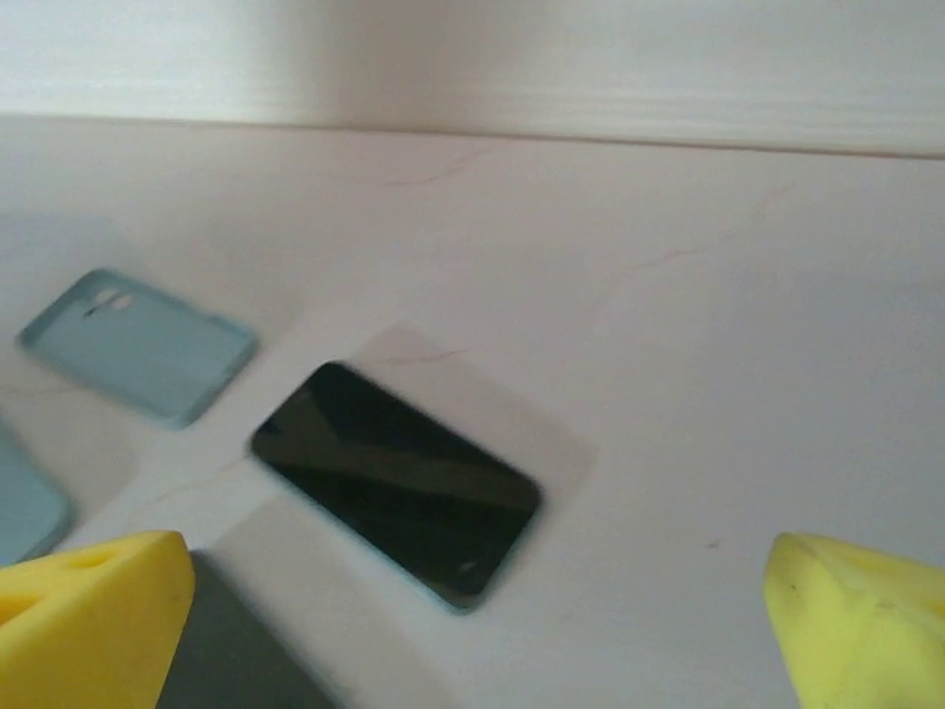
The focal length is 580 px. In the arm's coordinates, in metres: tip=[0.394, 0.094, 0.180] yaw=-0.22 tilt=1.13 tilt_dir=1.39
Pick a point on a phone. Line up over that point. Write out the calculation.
Phone: pixel (434, 501)
Spot straight below the gripper: (508, 703)
Error right in the picture: about -0.031 m
Error up in the picture: about 0.081 m
Picture right, in the arm's axes = (cos(yaw), sin(yaw)) = (cos(-0.22), sin(-0.22)) = (0.976, -0.218)
Picture up, in the arm's axes = (-sin(yaw), cos(yaw)) = (0.218, 0.976)
Move = error right * picture right + error up * picture up = -0.031 * (0.976, -0.218) + 0.081 * (0.218, 0.976) = (-0.013, 0.086) m
New position = tip + move = (0.394, 0.094) + (-0.013, 0.086) = (0.381, 0.180) m
Length of the move = sqrt((-0.013)^2 + 0.086^2) = 0.087 m
Lined up already (within 0.02 m)? 0.087 >= 0.02, so no
